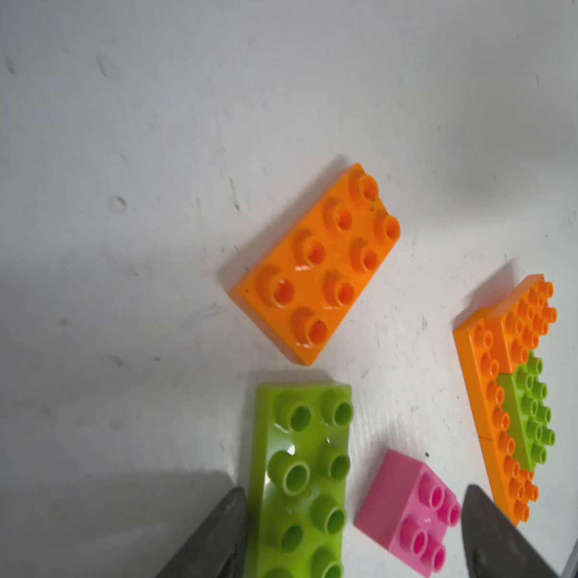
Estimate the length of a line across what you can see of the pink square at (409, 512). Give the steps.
Actual size ≈ 3.4 cm
Opposite edges: (368, 493), (447, 531)
Size in the image = √((447 − 368)² + (531 − 493)²) = 88 px
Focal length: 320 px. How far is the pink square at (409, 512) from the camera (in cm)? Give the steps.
Distance from the camera = focal length × actual size / size in the image = 320 × 3.4 / 88 = 12.4 cm
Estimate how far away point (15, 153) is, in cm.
6.5
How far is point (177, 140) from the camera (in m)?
0.08
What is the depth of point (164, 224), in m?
0.08
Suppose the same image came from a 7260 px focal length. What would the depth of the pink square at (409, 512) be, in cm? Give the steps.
Distance from the camera = focal length × actual size / size in the image = 7260 × 3.4 / 88 = 280.5 cm
